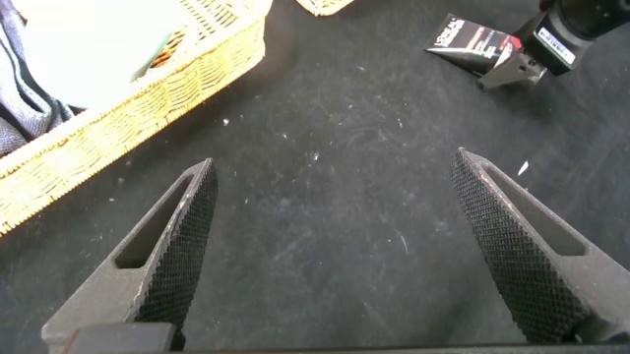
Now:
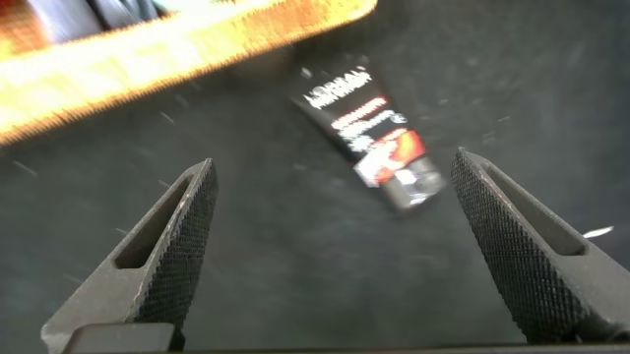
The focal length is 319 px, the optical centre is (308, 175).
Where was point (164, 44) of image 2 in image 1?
[84, 133]
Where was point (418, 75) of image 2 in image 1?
[322, 93]
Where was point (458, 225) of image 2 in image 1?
[405, 203]
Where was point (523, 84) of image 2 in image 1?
[410, 72]
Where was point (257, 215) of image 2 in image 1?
[220, 259]
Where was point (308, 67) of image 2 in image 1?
[226, 116]
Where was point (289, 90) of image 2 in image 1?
[215, 141]
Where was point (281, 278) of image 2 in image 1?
[262, 311]
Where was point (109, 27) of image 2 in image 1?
[30, 135]
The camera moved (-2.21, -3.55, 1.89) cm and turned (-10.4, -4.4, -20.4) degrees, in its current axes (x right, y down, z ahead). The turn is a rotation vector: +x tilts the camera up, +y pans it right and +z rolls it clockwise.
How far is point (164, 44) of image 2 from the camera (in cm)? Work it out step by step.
Same point in image 1: (84, 133)
Lens distortion: small
Without the rotation = (84, 133) rotated by (10.4, 4.4, 20.4) degrees = (145, 3)
Disparity in y = 3 − 44 = -41 px
Pixels from centre = 3 − 175 = -172 px
Depth = (focal length × move down − pixels from centre × move ahead) / disparity = (319 × (-3.55) − (-172) × 1.89) / (-41) = (-1132.45 − (-325.08)) / (-41) = -807.37 / (-41) = 19.7 cm
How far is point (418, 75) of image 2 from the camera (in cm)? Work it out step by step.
Same point in image 1: (322, 93)
Lens distortion: small
Without the rotation = (322, 93) rotated by (10.4, 4.4, 20.4) degrees = (389, 43)
Disparity in y = 43 − 75 = -32 px
Pixels from centre = 43 − 175 = -132 px
Depth = (focal length × move down − pixels from centre × move ahead) / disparity = (319 × (-3.55) − (-132) × 1.89) / (-32) = (-1132.45 − (-249.48)) / (-32) = -882.97 / (-32) = 27.6 cm
